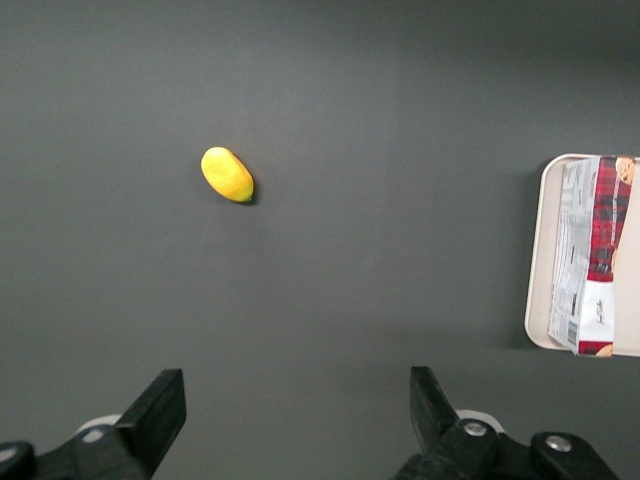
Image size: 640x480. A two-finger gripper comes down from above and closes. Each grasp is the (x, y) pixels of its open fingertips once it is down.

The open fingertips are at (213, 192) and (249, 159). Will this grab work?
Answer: Yes

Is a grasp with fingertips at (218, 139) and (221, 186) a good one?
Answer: No

